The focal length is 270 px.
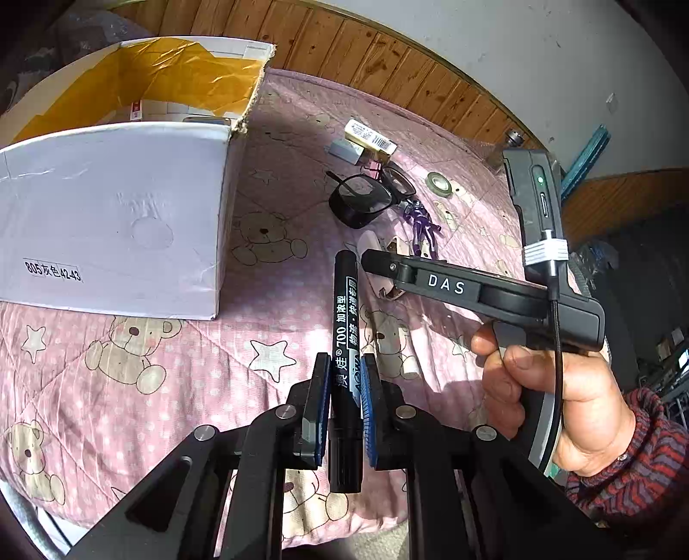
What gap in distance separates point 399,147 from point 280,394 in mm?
477

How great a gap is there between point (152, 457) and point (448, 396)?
21.1cm

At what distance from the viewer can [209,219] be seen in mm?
86

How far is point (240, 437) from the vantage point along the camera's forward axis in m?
0.069

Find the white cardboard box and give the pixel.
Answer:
[117,214]

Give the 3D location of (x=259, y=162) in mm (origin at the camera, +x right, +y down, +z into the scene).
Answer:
(-93, -142, 255)

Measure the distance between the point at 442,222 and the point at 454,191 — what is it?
15.7 cm

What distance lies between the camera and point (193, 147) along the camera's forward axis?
0.198 ft

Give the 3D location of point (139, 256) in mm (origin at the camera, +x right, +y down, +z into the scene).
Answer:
(-91, -16, 91)

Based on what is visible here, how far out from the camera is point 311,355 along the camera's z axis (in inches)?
6.57

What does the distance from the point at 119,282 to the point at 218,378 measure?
7.8cm

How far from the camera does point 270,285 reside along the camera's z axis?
183 millimetres

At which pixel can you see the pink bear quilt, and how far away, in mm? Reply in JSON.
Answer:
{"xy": [129, 387], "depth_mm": 106}

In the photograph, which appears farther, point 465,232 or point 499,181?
point 499,181

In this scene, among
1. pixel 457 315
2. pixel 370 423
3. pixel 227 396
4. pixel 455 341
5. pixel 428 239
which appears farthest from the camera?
pixel 428 239

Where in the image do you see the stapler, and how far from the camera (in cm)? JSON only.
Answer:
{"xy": [368, 241], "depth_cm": 24.4}

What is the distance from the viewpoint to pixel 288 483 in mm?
116

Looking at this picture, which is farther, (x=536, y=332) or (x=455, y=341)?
(x=455, y=341)

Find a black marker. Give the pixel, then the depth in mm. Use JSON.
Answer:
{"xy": [345, 328], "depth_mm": 129}

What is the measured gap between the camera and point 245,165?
24.3cm

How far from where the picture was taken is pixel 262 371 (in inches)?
5.83
